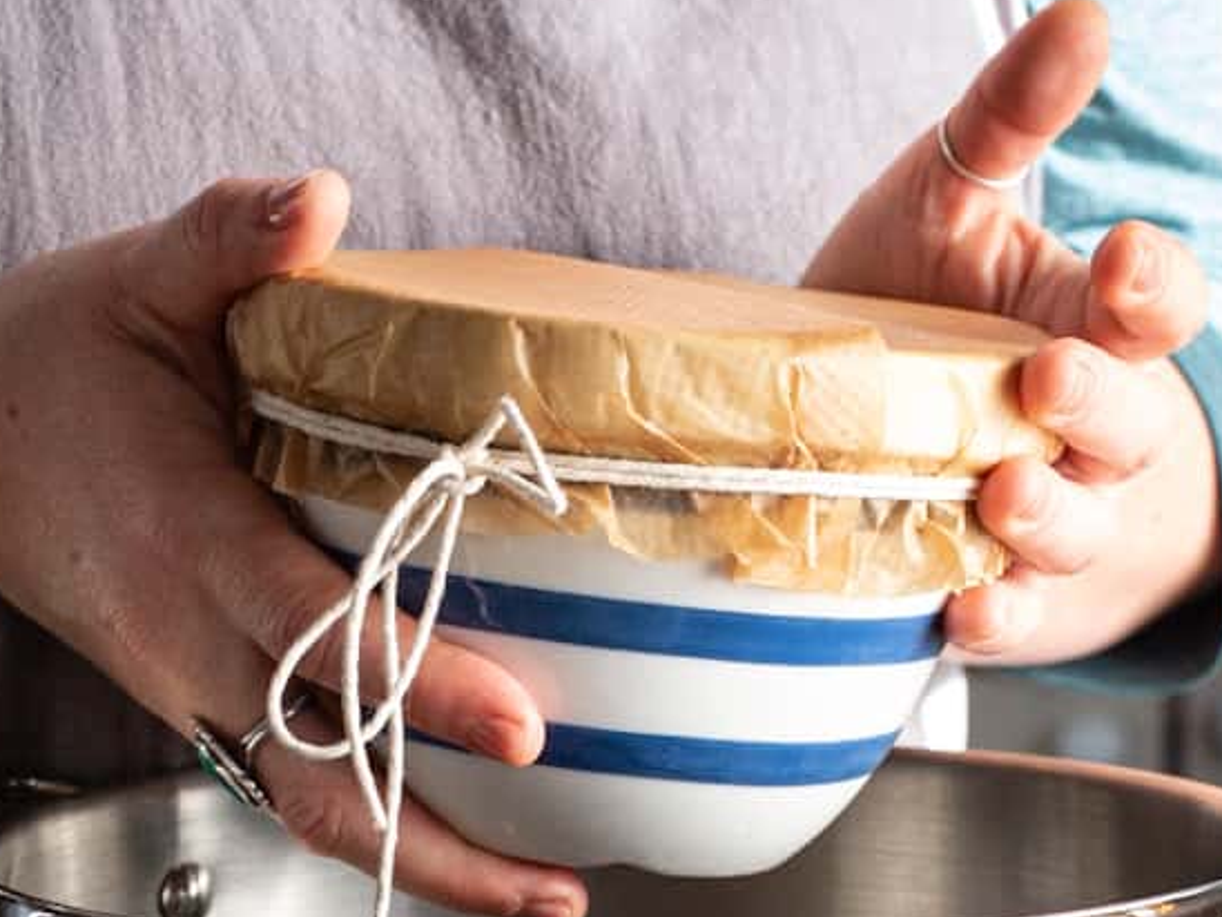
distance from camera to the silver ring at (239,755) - 30.1 in.
